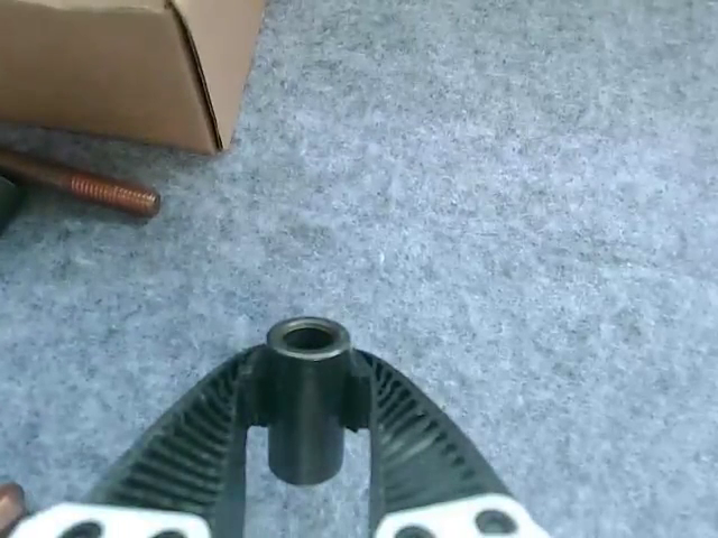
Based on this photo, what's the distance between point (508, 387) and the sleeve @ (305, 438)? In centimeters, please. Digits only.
7.1
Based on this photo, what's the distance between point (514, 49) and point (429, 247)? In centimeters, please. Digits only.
9.1
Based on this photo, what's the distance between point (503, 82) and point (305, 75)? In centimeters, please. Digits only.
7.4
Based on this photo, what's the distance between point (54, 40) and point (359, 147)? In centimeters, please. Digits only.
9.3
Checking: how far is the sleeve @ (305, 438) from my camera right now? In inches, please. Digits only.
4.4
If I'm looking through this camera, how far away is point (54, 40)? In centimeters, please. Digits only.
13.2
